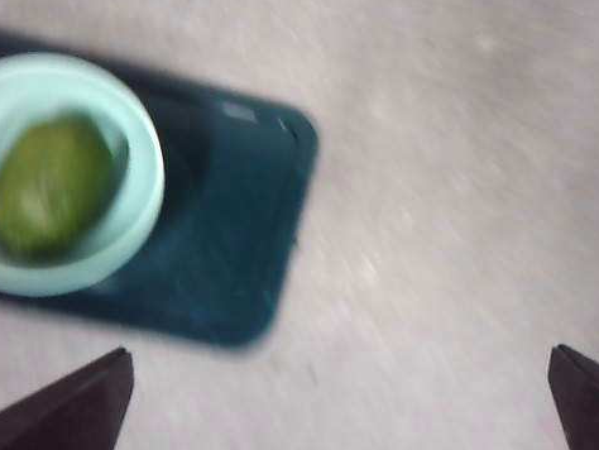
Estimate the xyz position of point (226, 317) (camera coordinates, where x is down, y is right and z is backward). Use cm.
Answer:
(5.8, -4.5, -35.6)

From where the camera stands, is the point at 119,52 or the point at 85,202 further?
the point at 119,52

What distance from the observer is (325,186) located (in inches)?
14.64

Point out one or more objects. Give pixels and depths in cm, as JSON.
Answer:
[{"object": "bowl", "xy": [140, 199], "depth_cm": 32.8}]

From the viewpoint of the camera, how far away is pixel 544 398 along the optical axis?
36.8cm

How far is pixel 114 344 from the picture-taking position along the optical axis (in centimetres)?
35.5

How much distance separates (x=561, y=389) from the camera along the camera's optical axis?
113 mm

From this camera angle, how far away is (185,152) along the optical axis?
36.6 centimetres

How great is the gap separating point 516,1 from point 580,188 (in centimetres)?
13.9

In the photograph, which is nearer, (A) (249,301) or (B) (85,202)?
(B) (85,202)

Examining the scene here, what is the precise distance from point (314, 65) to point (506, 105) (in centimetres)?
13.5

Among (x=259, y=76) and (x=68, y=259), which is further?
(x=259, y=76)

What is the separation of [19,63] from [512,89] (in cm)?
30.2

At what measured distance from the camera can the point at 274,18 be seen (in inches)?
14.95

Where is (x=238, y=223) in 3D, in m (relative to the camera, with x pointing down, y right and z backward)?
(-0.001, -0.038, -0.363)

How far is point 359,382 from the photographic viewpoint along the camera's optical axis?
362 millimetres

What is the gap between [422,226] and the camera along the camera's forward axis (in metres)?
0.374

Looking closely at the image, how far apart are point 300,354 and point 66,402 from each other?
0.269 m
